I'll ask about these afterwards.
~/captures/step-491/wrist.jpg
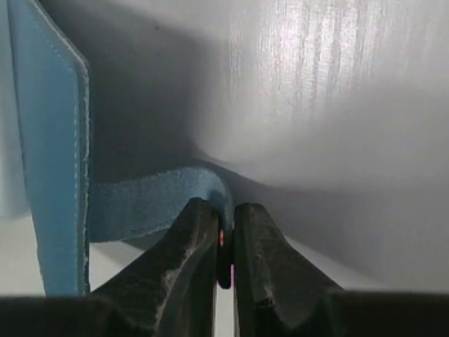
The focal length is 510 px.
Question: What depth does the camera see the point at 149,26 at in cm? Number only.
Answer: 14.5

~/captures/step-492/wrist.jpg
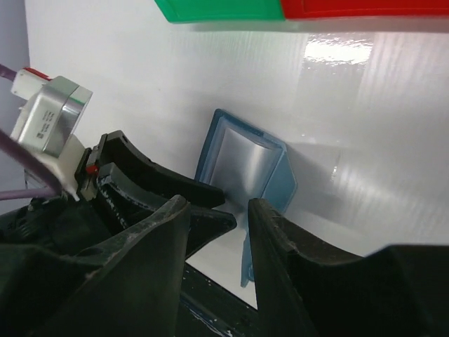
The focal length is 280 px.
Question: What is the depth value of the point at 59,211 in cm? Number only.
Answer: 19.2

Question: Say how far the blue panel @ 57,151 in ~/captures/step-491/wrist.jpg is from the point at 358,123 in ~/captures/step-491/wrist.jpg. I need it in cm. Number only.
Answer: 9.1

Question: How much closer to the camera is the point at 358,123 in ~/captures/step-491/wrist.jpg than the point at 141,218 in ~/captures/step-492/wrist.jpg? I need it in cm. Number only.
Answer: 6.3

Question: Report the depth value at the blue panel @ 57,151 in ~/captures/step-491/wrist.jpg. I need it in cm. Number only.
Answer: 15.7

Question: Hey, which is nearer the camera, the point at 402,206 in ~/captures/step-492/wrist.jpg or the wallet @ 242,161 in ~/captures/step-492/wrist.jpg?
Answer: point at 402,206 in ~/captures/step-492/wrist.jpg

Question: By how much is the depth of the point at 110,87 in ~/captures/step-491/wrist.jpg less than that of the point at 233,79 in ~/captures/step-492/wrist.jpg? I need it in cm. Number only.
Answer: 9.7

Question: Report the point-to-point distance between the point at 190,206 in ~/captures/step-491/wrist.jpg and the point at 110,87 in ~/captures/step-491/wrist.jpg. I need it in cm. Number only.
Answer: 5.6

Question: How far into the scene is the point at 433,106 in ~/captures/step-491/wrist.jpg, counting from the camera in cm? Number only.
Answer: 11.6

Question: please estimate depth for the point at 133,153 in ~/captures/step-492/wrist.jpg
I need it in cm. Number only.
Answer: 23.0

